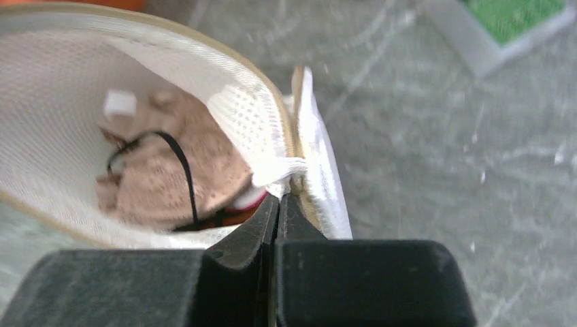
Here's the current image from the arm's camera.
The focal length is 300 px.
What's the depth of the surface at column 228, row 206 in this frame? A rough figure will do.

19 centimeters

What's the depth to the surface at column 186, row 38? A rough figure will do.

15 centimeters

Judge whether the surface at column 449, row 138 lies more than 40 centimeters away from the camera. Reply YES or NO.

NO

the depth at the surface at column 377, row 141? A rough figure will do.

29 centimeters

